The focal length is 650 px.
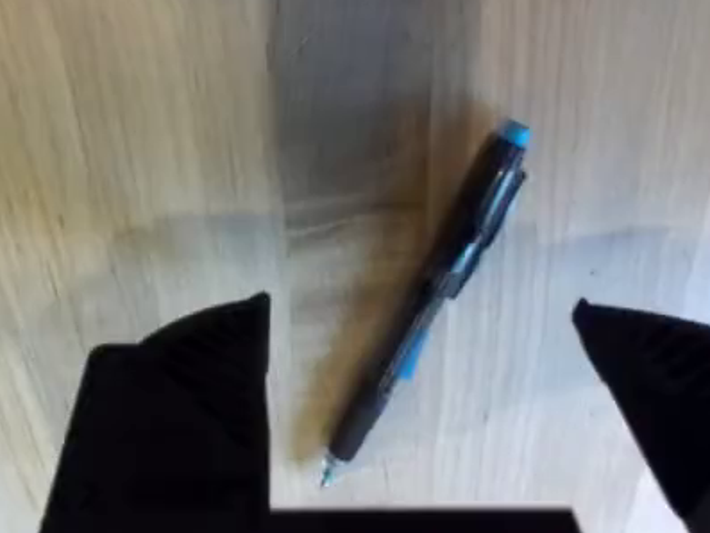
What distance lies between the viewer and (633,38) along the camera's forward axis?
20.5cm

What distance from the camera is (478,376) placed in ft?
0.82

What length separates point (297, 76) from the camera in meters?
0.20

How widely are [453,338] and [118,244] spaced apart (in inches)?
4.80

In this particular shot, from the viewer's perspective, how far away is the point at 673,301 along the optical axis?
246 millimetres

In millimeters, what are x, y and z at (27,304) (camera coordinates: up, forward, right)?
(-13, 213, -113)

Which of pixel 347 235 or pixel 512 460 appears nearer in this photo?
pixel 347 235

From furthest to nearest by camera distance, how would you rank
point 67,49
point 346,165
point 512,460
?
point 512,460 → point 346,165 → point 67,49

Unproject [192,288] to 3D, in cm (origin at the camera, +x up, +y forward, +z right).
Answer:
(-0.8, 21.8, -5.6)

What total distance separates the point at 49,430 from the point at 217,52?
15.3 cm

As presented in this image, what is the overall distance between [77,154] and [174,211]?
0.03 m

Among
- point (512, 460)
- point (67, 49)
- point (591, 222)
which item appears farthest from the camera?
point (512, 460)

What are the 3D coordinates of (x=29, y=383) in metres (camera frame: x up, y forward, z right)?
(-0.043, 0.225, -0.119)

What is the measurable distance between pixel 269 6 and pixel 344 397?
0.14 metres

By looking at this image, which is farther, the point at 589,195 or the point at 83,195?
the point at 589,195

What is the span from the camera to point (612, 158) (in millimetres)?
220

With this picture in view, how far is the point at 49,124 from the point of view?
0.621 ft

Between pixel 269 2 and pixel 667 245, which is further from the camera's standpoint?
pixel 667 245

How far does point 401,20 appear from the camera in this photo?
7.58 inches

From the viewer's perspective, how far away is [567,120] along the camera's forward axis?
212 mm

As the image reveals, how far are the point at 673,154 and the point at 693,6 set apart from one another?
4.4 cm

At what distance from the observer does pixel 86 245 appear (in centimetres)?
20.7

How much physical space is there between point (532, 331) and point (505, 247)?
0.118 ft
